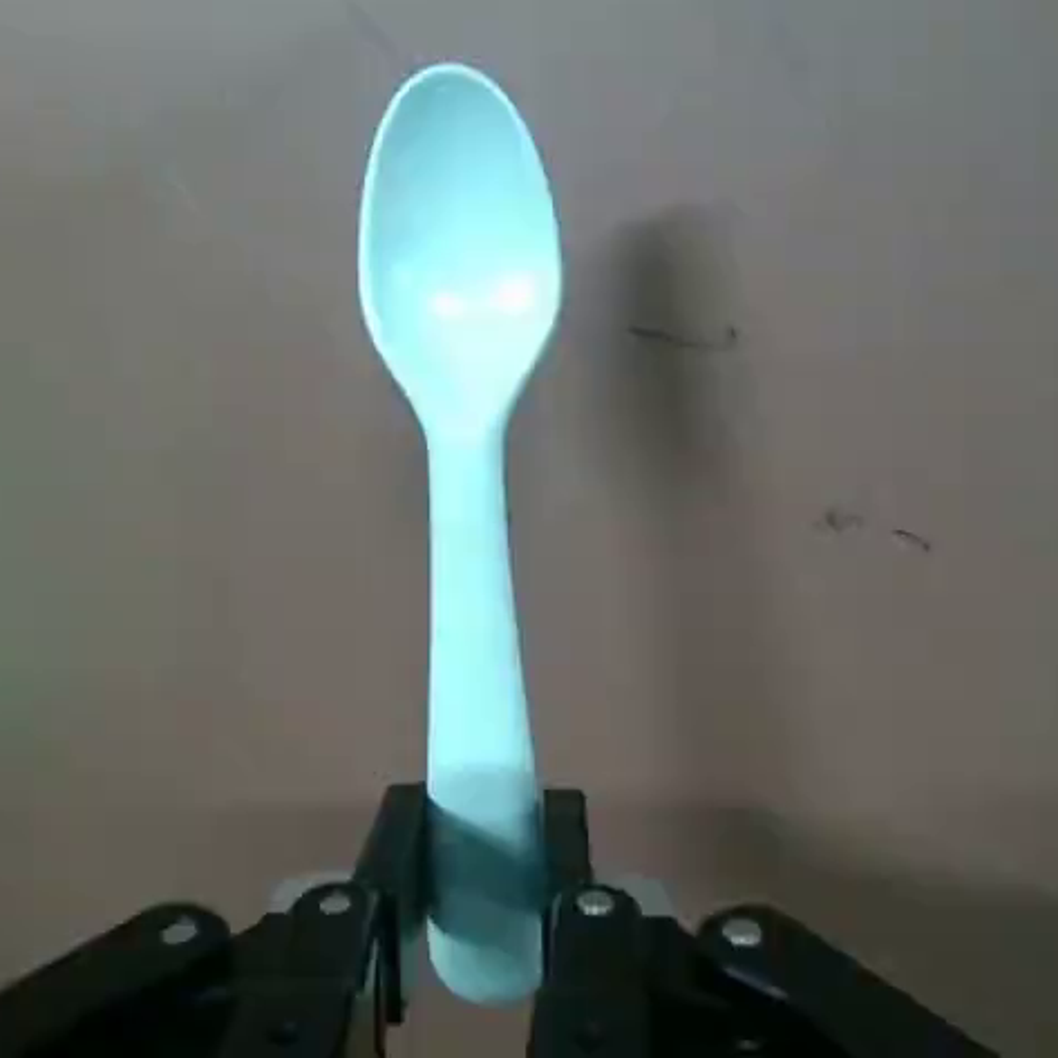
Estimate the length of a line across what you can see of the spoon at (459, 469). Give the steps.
True size ~ 14.0 cm
Edges: (459, 65), (459, 994)
Apparent size = 994 - 65 = 929 px
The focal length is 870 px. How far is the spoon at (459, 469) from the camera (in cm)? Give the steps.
Depth = focal length * true size / apparent size = 870 * 14.0 / 929 = 13.1 cm
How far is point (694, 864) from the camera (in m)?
0.211
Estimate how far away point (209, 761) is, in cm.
27.3
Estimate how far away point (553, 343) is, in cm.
18.1
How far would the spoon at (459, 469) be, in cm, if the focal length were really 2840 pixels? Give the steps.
Depth = focal length * true size / apparent size = 2840 * 14.0 / 929 = 42.8 cm
